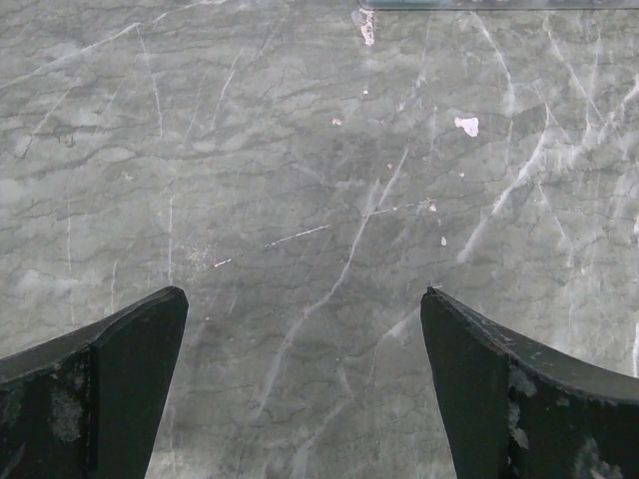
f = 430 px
Query: From the camera's point of view, is the spot at pixel (244, 312) more than 40 cm away? Reply YES or NO.
Result: NO.
Query: I'm trying to figure out how much farther back the spot at pixel (605, 46) is than the spot at pixel (13, 382). Any idea?
Result: 16.0 cm.
Query: Order the spot at pixel (370, 355) and the spot at pixel (494, 327) by distance to the camera: which is closest?
Result: The spot at pixel (494, 327).
Query: Please tell me whether the spot at pixel (115, 214) or the spot at pixel (64, 338) is farther from the camera.
Result: The spot at pixel (115, 214).
